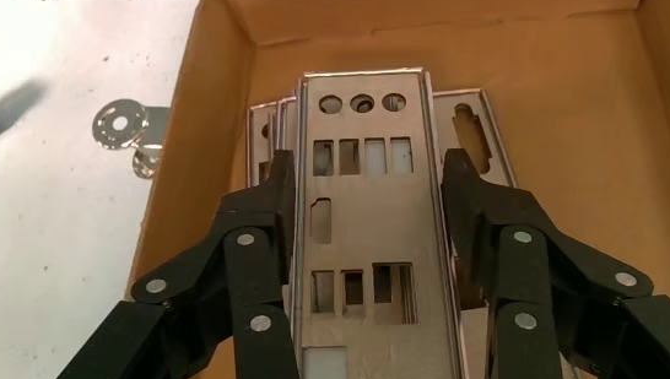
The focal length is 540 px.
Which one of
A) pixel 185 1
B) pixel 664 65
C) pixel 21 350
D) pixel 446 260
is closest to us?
pixel 446 260

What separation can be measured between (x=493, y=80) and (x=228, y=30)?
0.116 meters

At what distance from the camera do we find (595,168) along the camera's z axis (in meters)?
0.200

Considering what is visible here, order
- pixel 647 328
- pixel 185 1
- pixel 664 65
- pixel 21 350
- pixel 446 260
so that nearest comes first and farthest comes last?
pixel 647 328
pixel 446 260
pixel 664 65
pixel 21 350
pixel 185 1

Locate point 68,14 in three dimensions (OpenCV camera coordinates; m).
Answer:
(-0.243, -0.160, 0.474)

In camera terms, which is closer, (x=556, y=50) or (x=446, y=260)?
(x=446, y=260)

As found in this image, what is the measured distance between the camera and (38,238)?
371mm

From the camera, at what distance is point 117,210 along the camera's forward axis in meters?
0.368

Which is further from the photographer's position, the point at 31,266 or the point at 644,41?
the point at 31,266

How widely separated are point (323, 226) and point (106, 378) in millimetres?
87

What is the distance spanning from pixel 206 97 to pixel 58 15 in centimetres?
35.9

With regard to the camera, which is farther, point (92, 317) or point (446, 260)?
point (92, 317)

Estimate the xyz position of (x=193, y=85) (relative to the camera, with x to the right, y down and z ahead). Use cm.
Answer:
(-5.4, -3.9, 19.9)

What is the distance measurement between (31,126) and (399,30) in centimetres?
32.6

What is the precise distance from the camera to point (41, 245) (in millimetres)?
368

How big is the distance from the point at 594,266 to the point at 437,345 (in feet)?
0.161

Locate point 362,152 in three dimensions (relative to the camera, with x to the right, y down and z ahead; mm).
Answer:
(9, -12, 172)

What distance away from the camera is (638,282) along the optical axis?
10.5cm

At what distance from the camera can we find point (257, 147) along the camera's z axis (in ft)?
0.734

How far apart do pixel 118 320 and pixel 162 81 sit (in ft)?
1.135

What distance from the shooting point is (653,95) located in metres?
0.207

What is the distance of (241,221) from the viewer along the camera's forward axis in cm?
12.7

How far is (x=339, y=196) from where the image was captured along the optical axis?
0.166m
